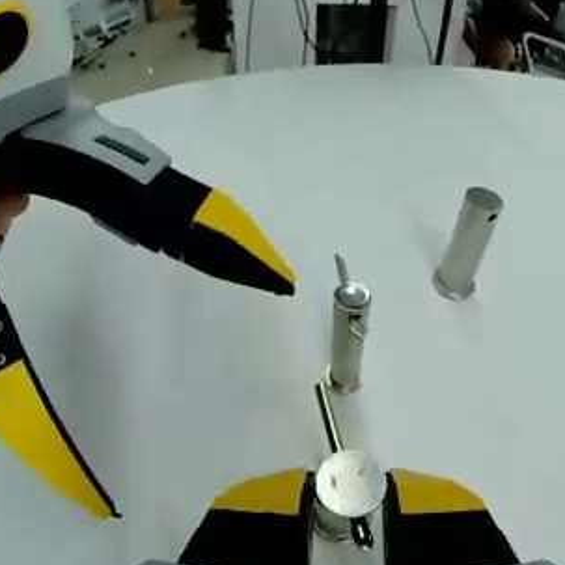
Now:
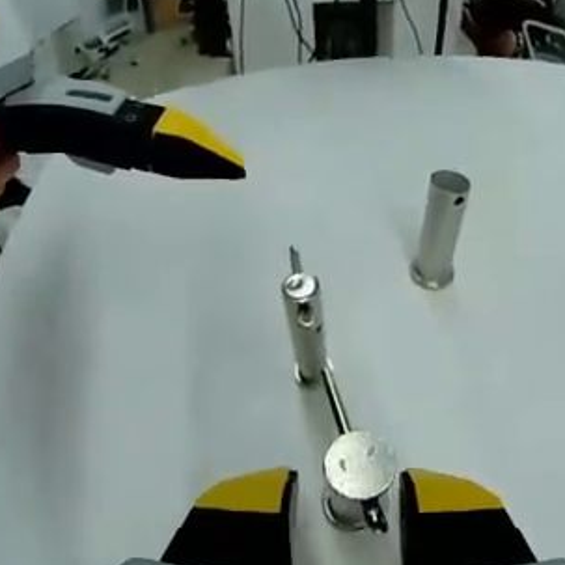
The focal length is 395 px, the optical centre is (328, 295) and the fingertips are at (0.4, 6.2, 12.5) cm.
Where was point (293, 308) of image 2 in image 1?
[343, 317]
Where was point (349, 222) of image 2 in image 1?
[371, 229]
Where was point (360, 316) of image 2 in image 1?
[387, 323]
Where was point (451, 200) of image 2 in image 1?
[484, 216]
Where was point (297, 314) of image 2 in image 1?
[347, 322]
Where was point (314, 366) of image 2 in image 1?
[348, 372]
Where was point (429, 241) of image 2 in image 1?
[455, 254]
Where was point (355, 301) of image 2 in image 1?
[384, 308]
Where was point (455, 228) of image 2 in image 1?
[483, 243]
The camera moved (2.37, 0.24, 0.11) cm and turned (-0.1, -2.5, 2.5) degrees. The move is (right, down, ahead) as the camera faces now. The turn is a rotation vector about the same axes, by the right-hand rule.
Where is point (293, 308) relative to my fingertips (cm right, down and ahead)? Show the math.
Same point in image 1: (343, 317)
Lens distortion: small
Without the rotation = (343, 317) rotated by (0.1, 2.5, -2.5) degrees = (361, 315)
Shift in x = 361 - 293 = 68 px
Pixels from centre = 361 - 328 = 33 px
Depth = (focal length * move right - pixels from centre * move ahead) / shift = (395 * 2.37 - 33 * 0.11) / 68 = (936.15 - 3.63) / 68 = 932.52 / 68 = 13.7 cm
Right of the camera = (x - centre x) * depth / focal length = (293 - 328) * 13.7 / 395 = -1.2 cm
Down from the camera = (y - centre y) * depth / focal length = (308 - 295) * 13.7 / 395 = 0.5 cm
Offset = (right, down, depth) - fingertips = (-1.2, 0.5, 13.7) - (0.4, 6.2, 12.5) = (-1.6, -5.7, 1.2) cm
Between the fingers? no
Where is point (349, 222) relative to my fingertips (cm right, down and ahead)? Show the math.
Same point in image 1: (371, 229)
Lens distortion: small
Without the rotation = (371, 229) rotated by (0.1, 2.5, -2.5) degrees = (386, 226)
Shift in x = 386 - 349 = 37 px
Pixels from centre = 386 - 328 = 58 px
Depth = (focal length * move right - pixels from centre * move ahead) / shift = (395 * 2.37 - 58 * 0.11) / 37 = (936.15 - 6.38) / 37 = 929.77 / 37 = 25.1 cm
Right of the camera = (x - centre x) * depth / focal length = (349 - 328) * 25.1 / 395 = 1.3 cm
Down from the camera = (y - centre y) * depth / focal length = (222 - 295) * 25.1 / 395 = -4.6 cm
Offset = (right, down, depth) - fingertips = (1.3, -4.6, 25.1) - (0.4, 6.2, 12.5) = (0.9, -10.8, 12.6) cm
Between the fingers? no
